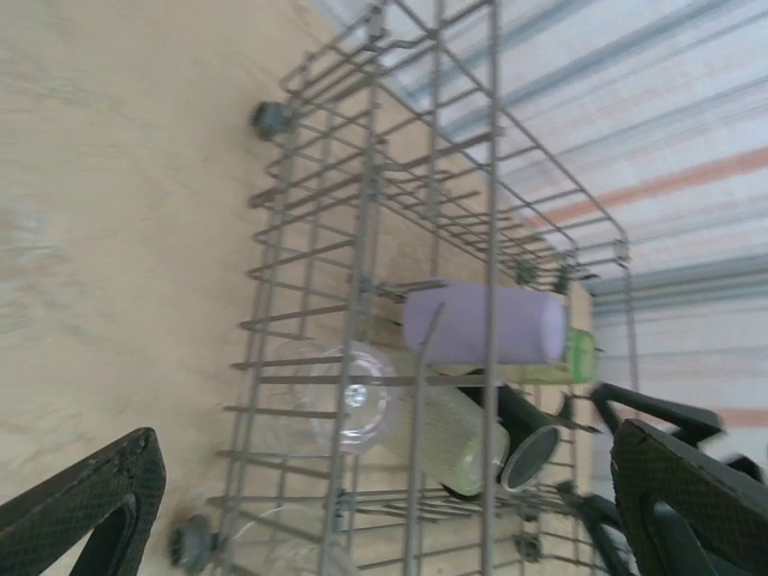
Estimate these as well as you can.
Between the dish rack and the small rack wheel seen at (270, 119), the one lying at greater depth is the small rack wheel.
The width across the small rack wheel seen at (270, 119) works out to 30 mm.
